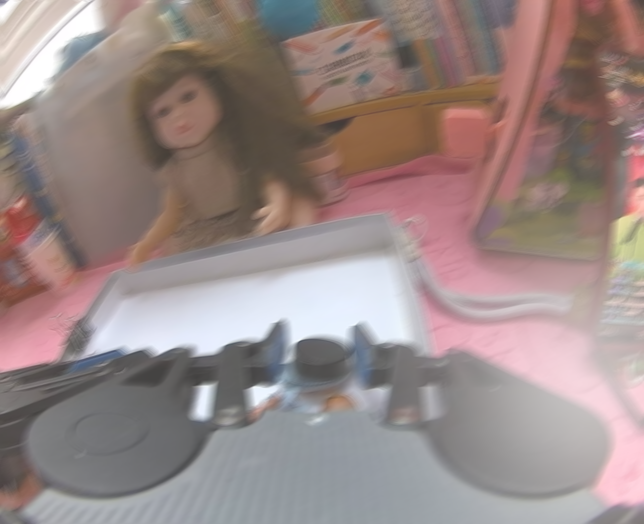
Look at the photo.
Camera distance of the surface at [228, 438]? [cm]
approx. 4.8 cm
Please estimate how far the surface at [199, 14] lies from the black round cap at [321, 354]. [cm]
approx. 42.4 cm
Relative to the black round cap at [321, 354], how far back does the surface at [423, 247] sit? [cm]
approx. 7.8 cm
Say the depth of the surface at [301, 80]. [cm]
approx. 29.7 cm
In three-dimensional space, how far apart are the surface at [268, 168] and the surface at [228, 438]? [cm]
approx. 25.5 cm
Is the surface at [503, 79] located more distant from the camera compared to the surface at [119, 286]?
nope
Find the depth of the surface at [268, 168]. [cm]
approx. 27.2 cm
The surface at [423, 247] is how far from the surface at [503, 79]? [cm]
approx. 16.3 cm
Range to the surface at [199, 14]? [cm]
approx. 27.8 cm
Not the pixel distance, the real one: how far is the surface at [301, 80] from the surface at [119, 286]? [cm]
approx. 31.3 cm
